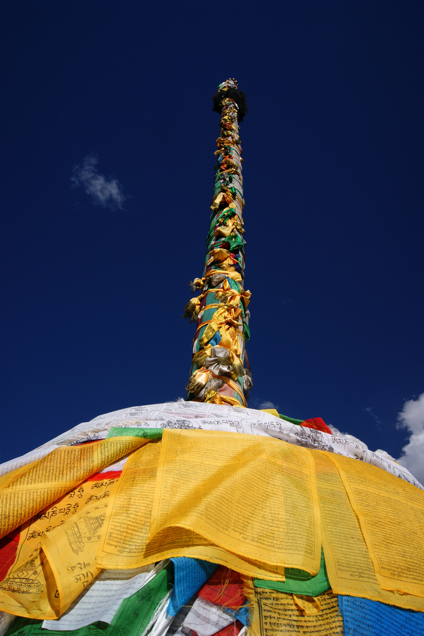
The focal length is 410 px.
Depth reading at the green prayer flag @ (299,581)? about 89.3 centimeters
